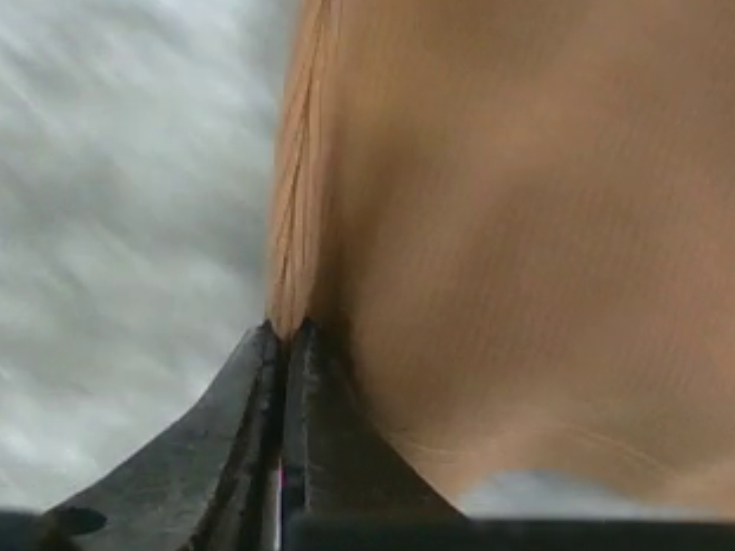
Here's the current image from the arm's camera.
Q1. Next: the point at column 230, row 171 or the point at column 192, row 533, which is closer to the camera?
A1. That's the point at column 192, row 533.

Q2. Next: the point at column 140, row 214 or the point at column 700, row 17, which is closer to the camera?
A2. That's the point at column 700, row 17.

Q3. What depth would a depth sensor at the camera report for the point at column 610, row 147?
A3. The camera is 131 mm from the point at column 610, row 147.

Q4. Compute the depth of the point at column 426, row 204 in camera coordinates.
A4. Roughly 139 mm.

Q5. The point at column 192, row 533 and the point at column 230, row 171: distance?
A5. Somewhere around 78 mm.

